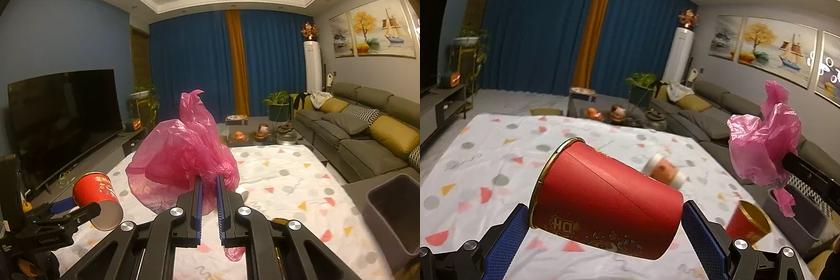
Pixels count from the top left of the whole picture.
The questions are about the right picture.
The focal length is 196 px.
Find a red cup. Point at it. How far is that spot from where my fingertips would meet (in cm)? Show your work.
Where the fingertips would meet: at (605, 202), depth ≈ 13.1 cm
Red cup: at (608, 201), depth ≈ 10.2 cm
Forward = object depth - fingertip depth = 10.2 - 13.1 = -2.9 cm
Right of the fingertips ≈ 0.2 cm
Down from the fingertips ≈ -0.8 cm
Straight-line distance = sqrt(forward^2 + right^2 + down^2) = sqrt((-2.9)^2 + 0.2^2 + (-0.8)^2) = 3.0 cm
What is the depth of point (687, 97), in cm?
253.8
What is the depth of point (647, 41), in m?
3.00
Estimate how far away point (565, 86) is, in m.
3.08
